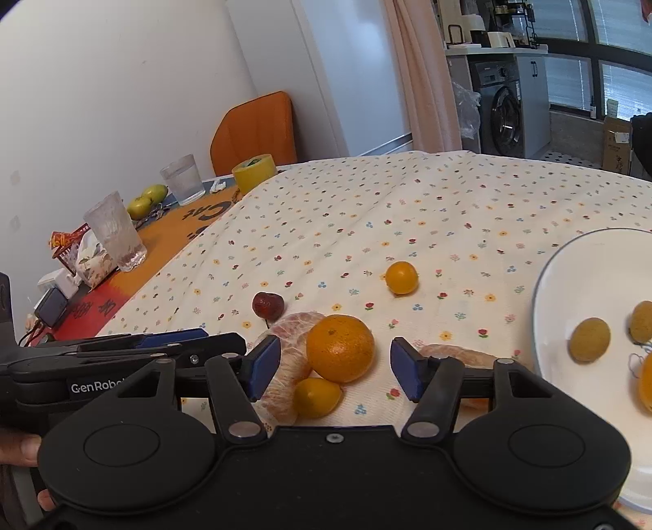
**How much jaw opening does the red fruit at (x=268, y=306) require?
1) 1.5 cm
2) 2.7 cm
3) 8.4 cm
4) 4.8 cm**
2

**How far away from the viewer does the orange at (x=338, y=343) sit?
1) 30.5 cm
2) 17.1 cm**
2

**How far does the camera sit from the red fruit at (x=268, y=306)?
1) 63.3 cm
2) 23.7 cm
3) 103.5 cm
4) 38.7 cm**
2

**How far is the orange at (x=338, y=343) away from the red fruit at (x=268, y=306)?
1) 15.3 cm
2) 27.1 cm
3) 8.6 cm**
3

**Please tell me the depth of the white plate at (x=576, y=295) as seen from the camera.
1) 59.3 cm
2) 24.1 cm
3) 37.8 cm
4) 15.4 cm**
4

